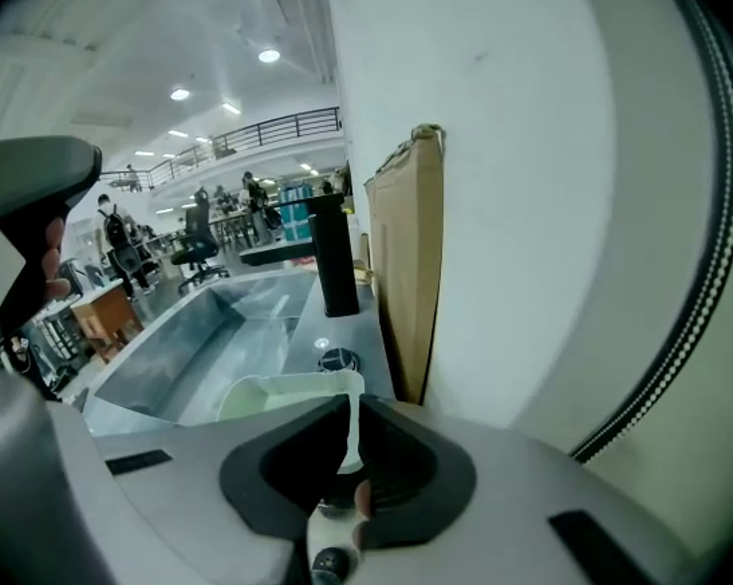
what is distance of the spot at <323, 117> to the camera
No need to be exact. Reply in plain English. 4.86 metres, roughly.
Out of the spot at <251, 151> and the black faucet, which one is the farther away? Reply in plain English. Answer "absent" if you can't see it. Probably the spot at <251, 151>.
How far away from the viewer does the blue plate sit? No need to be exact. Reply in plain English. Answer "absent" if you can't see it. absent
